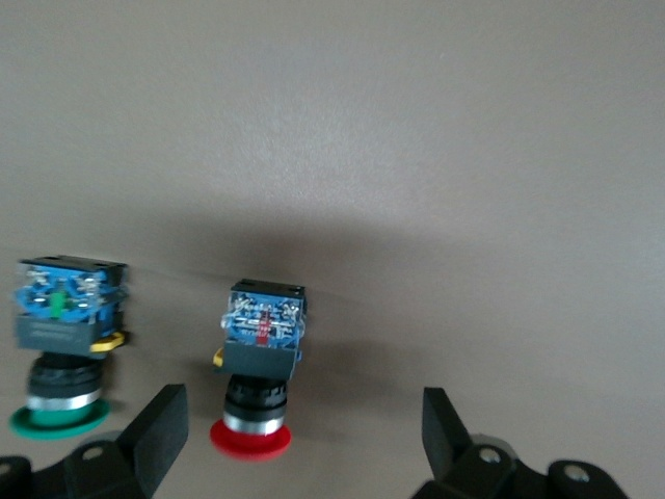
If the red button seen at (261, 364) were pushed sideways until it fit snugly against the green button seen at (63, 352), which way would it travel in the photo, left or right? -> Left.
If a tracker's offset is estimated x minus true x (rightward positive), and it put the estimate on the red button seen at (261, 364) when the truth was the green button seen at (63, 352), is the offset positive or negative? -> Positive.
